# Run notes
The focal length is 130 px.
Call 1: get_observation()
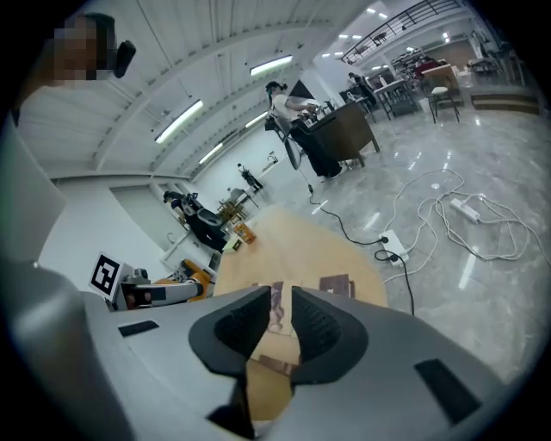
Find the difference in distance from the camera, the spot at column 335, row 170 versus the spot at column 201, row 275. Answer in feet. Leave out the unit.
1.0
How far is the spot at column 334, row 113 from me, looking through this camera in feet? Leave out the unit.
3.8
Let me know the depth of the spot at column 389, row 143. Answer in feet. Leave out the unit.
4.6
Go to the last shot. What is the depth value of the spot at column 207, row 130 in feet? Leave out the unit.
11.9
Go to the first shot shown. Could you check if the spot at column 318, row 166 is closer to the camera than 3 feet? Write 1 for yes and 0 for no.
0
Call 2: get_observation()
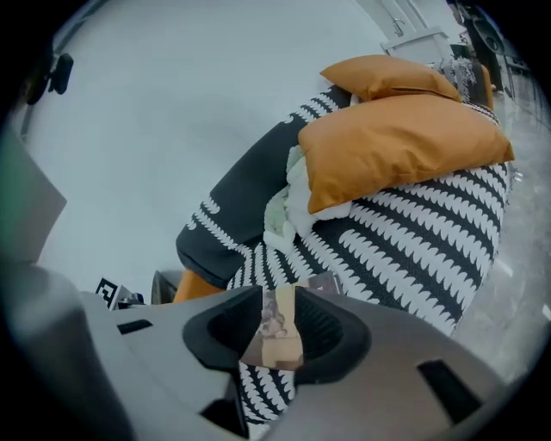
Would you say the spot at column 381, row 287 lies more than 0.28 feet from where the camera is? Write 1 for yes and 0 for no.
1
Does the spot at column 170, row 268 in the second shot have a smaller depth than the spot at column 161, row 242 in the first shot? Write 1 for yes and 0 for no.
1
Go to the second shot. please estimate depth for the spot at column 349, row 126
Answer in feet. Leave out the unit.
0.6
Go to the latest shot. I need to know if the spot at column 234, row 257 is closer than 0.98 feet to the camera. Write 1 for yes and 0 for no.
0
